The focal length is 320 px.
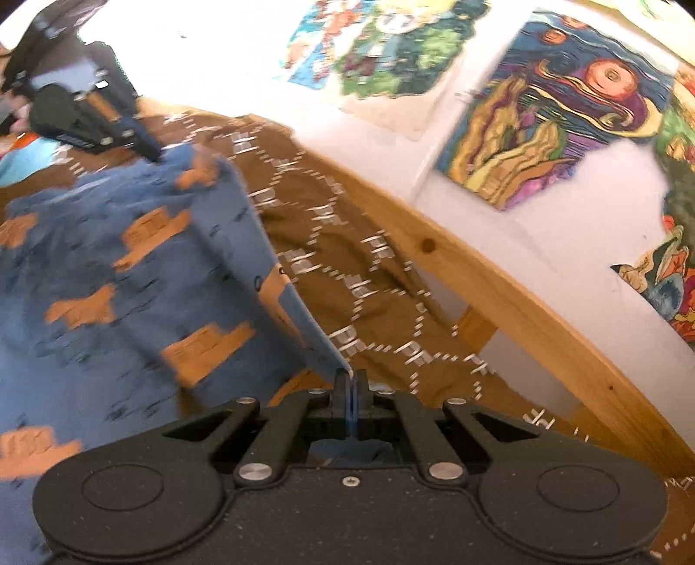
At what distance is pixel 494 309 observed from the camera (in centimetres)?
35.1

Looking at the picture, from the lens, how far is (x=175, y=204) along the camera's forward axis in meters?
0.29

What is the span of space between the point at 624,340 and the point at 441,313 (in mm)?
252

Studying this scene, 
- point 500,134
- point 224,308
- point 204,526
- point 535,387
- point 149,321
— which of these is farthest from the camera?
point 500,134

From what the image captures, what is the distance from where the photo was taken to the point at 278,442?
6.7cm

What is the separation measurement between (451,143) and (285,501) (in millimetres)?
487

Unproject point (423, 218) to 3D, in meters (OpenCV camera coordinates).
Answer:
(0.090, -0.103, 0.400)

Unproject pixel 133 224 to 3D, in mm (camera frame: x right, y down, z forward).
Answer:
(-224, -77, 270)

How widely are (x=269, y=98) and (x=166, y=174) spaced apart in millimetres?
522

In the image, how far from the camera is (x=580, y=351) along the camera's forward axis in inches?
11.32

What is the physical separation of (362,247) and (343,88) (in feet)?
1.26

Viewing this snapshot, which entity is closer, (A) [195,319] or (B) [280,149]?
(A) [195,319]

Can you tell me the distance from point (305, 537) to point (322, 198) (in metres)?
0.39

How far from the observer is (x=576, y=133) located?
313 mm

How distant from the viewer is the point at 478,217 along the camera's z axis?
41.6 centimetres

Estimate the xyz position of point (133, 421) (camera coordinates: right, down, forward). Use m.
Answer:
(-0.161, 0.089, 0.185)

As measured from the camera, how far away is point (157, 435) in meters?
0.06

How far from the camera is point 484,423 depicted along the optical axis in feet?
0.26

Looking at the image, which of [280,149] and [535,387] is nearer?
[535,387]

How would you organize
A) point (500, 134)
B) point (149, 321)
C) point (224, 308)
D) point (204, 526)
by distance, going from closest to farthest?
1. point (204, 526)
2. point (149, 321)
3. point (224, 308)
4. point (500, 134)

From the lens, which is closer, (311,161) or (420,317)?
(420,317)

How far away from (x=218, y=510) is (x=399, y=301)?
1.088ft

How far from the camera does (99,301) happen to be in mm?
230
